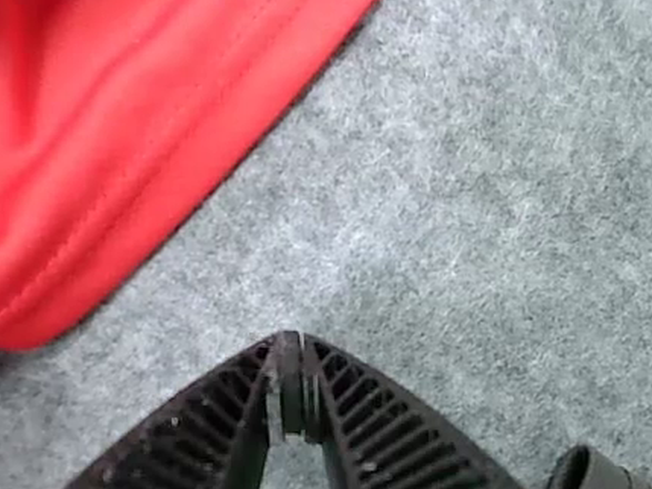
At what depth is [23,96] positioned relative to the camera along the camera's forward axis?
14.3 centimetres

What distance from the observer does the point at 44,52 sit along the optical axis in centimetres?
14.6

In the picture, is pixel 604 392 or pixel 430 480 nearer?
pixel 430 480

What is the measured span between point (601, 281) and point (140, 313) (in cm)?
11.1

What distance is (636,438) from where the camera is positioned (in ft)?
0.571

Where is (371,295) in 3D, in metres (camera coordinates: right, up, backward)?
(0.011, -0.012, -0.160)

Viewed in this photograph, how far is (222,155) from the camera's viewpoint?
15.2cm

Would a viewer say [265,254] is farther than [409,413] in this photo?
Yes

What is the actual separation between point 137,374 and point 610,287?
0.379ft

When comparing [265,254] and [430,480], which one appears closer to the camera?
[430,480]

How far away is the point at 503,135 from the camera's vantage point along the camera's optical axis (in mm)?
167

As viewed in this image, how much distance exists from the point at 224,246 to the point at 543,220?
0.078 m

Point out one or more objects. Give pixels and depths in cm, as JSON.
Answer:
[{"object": "red shirt", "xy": [60, 94], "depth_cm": 14.5}]

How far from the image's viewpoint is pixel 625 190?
174mm

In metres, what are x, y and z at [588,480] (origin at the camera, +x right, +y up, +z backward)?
(0.061, -0.054, -0.160)

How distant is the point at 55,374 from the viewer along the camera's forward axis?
0.489ft

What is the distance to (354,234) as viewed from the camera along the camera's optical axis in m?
0.160

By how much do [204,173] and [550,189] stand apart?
8.4cm
